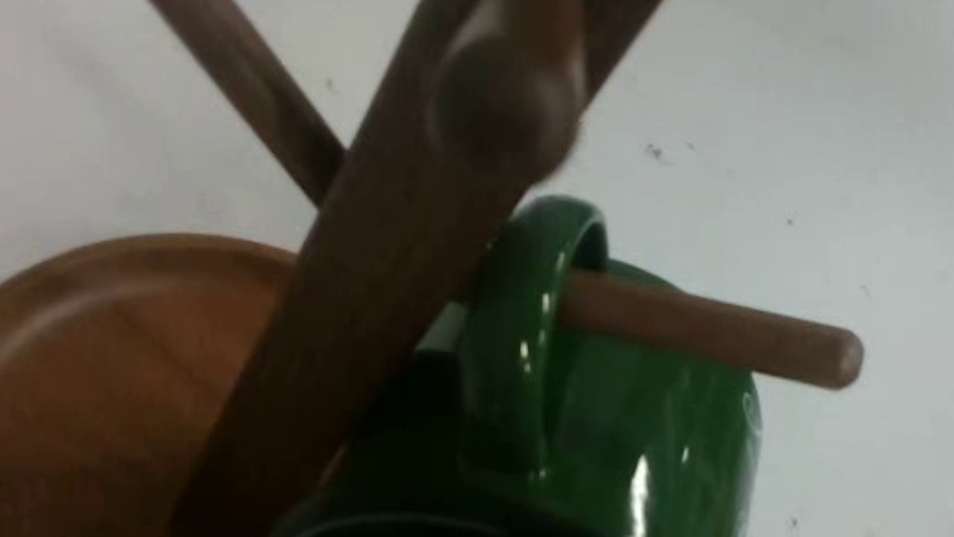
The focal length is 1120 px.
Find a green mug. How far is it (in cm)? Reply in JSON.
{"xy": [527, 524], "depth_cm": 16.9}
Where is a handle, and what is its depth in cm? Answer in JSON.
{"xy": [506, 339], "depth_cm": 16.1}
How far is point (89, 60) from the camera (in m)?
0.33
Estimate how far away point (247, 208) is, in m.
0.33
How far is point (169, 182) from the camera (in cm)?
32.0
